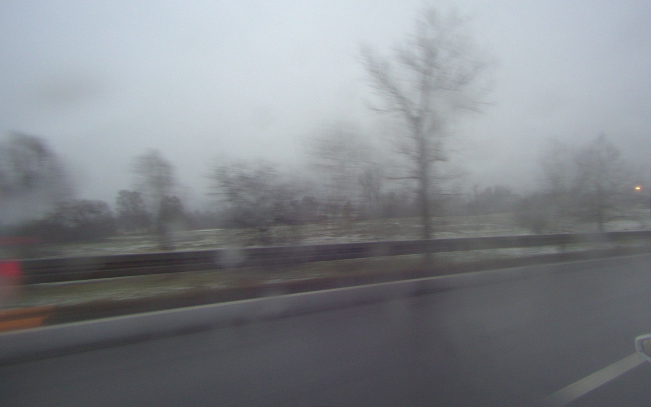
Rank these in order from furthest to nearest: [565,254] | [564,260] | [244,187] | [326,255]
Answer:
[244,187]
[565,254]
[564,260]
[326,255]

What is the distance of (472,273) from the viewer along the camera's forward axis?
7.60 m

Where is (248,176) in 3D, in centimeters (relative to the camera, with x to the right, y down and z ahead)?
(-826, -289, 3460)

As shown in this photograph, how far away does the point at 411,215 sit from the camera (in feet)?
98.4

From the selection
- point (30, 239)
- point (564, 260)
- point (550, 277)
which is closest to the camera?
point (30, 239)

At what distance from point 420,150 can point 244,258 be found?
2661 centimetres

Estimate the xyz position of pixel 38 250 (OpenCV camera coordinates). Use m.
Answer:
(-1.57, 0.23, 1.81)

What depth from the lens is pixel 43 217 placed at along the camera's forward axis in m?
1.76

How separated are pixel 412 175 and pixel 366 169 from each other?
1459 cm

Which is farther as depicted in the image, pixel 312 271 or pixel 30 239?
pixel 312 271

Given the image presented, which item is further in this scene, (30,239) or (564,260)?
(564,260)

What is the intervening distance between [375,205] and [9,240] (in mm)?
13331

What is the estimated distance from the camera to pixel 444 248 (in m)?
7.93

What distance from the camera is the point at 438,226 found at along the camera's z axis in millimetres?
29521

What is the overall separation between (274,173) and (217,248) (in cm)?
2965

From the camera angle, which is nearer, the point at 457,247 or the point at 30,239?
the point at 30,239

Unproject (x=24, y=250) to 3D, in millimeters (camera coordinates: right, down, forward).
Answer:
(-1615, 226, 1778)

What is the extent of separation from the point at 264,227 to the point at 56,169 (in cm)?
3282

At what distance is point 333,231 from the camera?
601 inches

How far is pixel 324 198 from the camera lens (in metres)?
13.8

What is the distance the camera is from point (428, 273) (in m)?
7.27

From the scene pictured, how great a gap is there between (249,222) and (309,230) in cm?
2171

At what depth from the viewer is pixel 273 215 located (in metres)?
35.3
